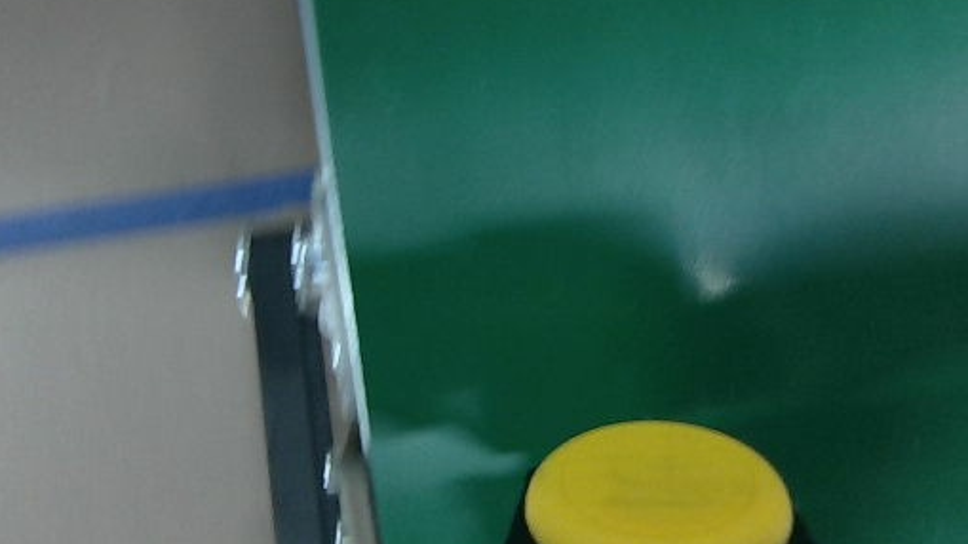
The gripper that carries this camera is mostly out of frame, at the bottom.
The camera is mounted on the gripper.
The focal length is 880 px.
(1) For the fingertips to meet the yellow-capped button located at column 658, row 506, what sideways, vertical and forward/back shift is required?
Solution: The end effector reaches the yellow-capped button located at column 658, row 506 with its fingertips after moving 0.001 metres right, 0.012 metres up and 0.020 metres back.
